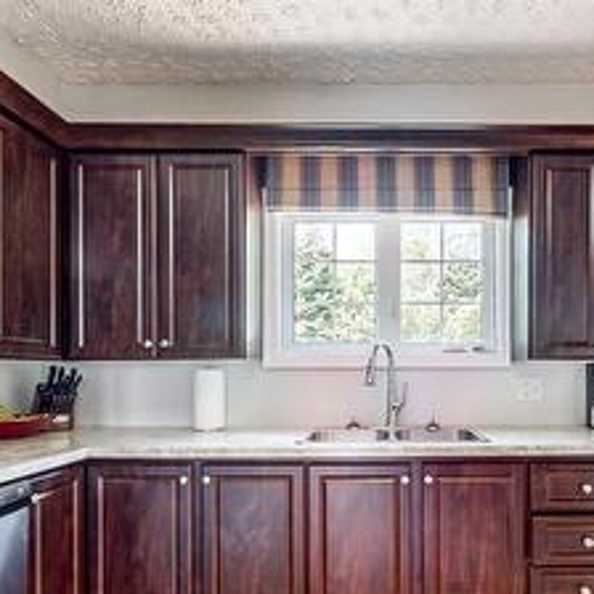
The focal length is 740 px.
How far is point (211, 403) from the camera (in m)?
3.418
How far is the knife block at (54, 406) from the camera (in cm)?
339.8
